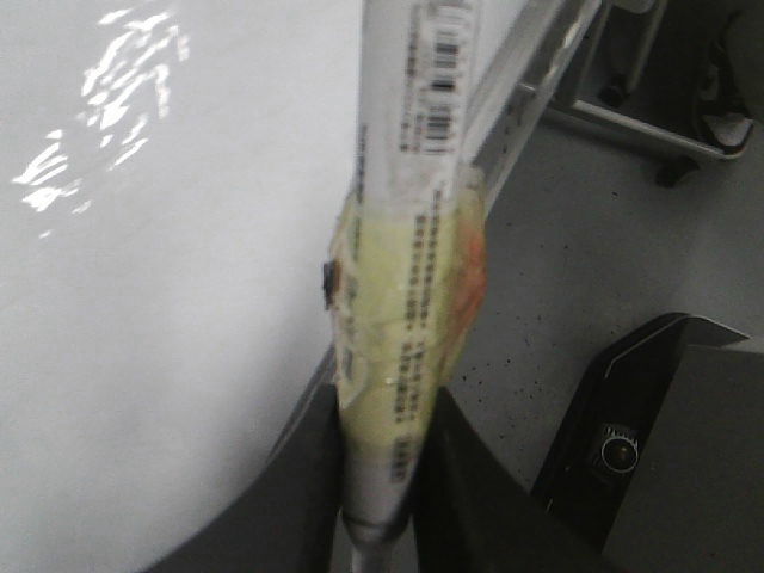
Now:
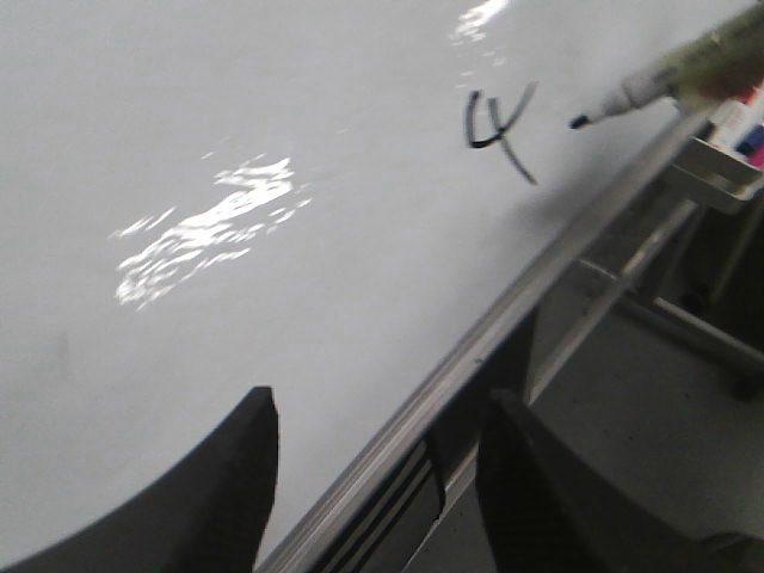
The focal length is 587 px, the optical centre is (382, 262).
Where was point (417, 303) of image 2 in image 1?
[291, 269]
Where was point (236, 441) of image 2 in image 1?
on the gripper
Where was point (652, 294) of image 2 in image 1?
[571, 98]
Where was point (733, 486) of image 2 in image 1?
[665, 270]
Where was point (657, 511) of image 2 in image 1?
[598, 309]
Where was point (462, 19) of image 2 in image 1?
out of view
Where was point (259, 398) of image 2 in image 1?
on the gripper
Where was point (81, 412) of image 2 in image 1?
out of view
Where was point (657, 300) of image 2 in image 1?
[576, 103]
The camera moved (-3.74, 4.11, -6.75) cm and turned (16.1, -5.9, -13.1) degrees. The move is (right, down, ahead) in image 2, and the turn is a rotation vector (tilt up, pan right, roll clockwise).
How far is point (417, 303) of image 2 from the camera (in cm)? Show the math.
In image 1: (291, 269)
Lens distortion: small
With the camera's turn undone = (291, 269) rotated by (-16.1, 5.9, 13.1) degrees = (331, 422)
Shift in y = 422 - 303 = 119 px
Pixels from centre = 422 - 262 = 160 px
Depth = (focal length * move down - pixels from centre * move ahead) / shift = (587 * 4.11 - 160 * (-6.75)) / 119 = (2412.57 - (-1080)) / 119 = 3492.57 / 119 = 29.3 cm
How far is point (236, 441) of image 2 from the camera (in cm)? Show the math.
In image 1: it moves with the camera, so can't triangulate
Estimated depth ~ 8.8 cm
